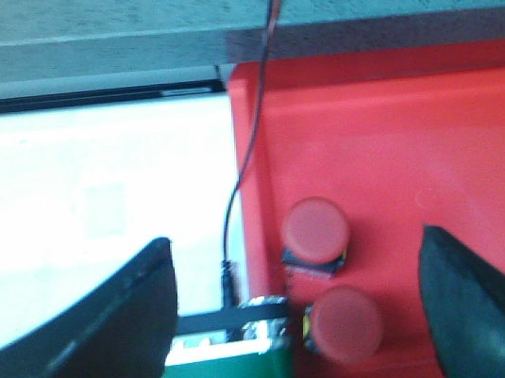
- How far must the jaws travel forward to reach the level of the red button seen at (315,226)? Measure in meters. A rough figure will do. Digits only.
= 0.13
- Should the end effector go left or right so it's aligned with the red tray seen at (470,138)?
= right
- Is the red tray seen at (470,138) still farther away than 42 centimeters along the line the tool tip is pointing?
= Nope
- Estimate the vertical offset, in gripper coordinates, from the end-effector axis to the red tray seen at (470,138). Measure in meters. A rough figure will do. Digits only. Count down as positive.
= 0.06
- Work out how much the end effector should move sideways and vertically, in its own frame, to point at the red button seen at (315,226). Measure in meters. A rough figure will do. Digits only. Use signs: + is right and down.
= 0.01, 0.07
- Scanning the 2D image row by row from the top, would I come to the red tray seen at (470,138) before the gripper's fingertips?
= Yep
